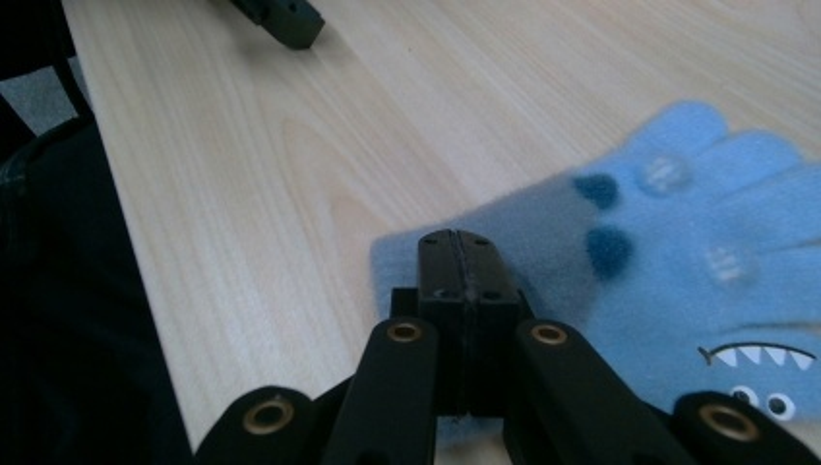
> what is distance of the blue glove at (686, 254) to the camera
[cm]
Approximately 12 cm
